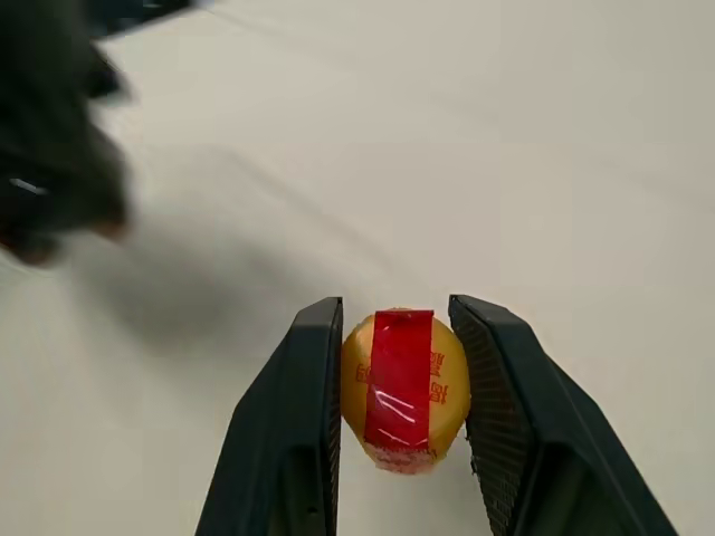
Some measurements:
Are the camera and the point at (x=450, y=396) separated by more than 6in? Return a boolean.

false

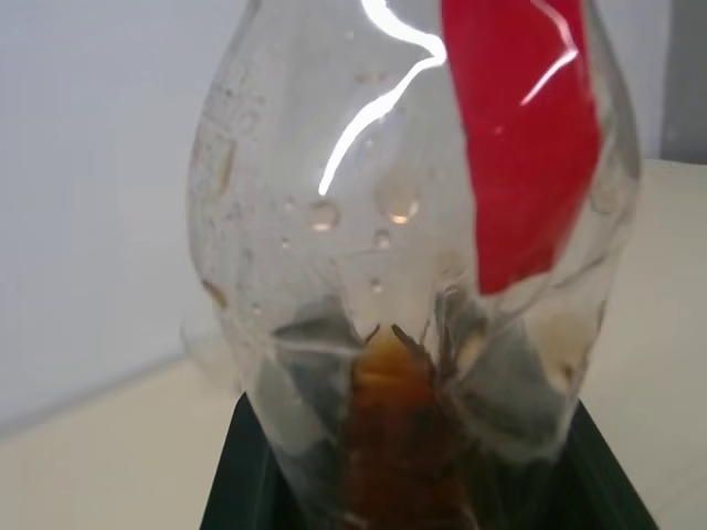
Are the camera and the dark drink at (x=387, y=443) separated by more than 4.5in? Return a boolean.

false

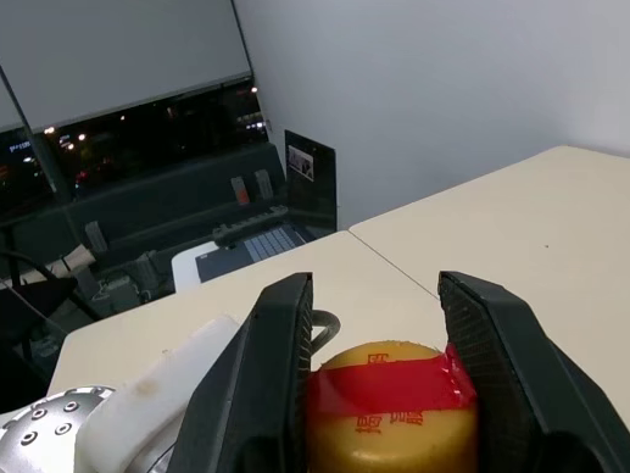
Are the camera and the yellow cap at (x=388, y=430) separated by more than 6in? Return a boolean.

false

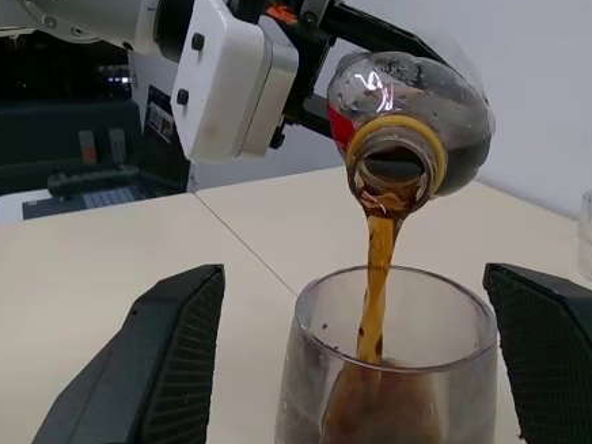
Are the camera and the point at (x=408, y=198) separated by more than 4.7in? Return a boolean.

true

